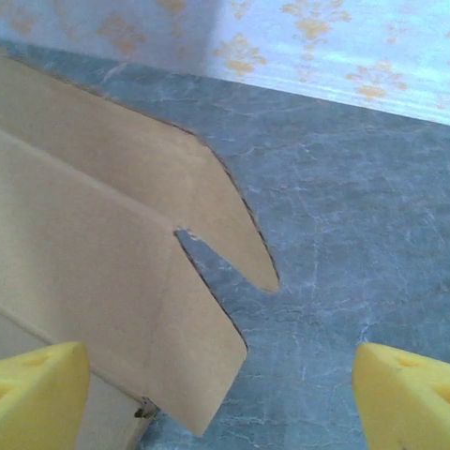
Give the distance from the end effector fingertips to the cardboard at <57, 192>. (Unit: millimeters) 113 mm
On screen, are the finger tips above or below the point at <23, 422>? above
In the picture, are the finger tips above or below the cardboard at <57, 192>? below
